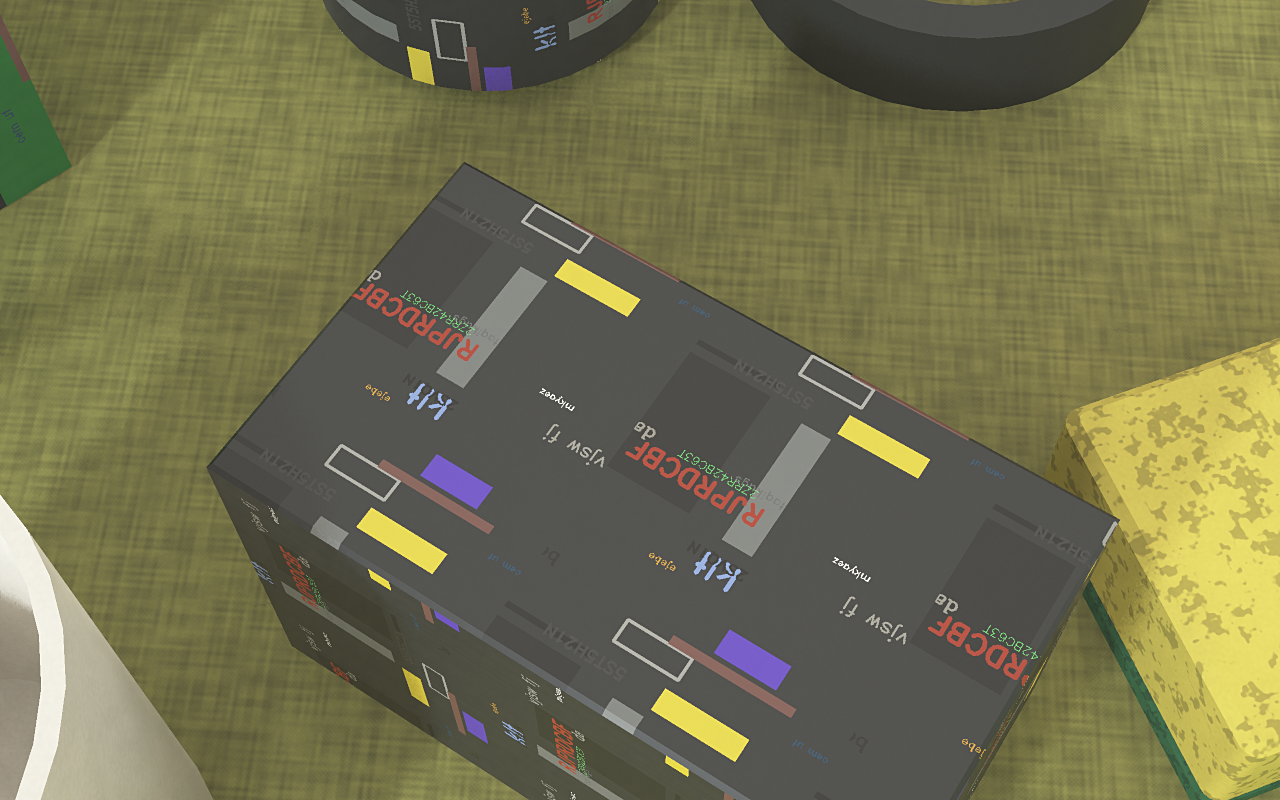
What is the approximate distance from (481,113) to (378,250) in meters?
0.039

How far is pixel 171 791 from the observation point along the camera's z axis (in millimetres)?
286

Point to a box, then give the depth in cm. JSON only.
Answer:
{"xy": [642, 531], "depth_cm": 27.1}

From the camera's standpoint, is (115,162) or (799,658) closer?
(799,658)

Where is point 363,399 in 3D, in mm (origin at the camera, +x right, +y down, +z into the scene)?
(-41, 0, 282)

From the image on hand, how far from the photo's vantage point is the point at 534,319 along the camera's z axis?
0.288m

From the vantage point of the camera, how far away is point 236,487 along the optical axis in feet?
0.907

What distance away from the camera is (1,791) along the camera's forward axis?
12.85 inches

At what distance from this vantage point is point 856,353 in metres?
0.370

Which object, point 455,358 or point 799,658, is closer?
point 799,658

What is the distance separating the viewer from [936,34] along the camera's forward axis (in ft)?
1.238

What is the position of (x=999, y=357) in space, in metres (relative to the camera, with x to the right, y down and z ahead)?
(0.070, -0.008, 0.370)

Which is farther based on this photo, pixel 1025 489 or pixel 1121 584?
pixel 1121 584

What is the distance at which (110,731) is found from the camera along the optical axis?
0.253 m

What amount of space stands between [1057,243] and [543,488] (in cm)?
15.2

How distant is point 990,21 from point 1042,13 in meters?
0.011

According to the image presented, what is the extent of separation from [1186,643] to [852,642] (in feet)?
0.243

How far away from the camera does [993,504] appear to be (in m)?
0.273
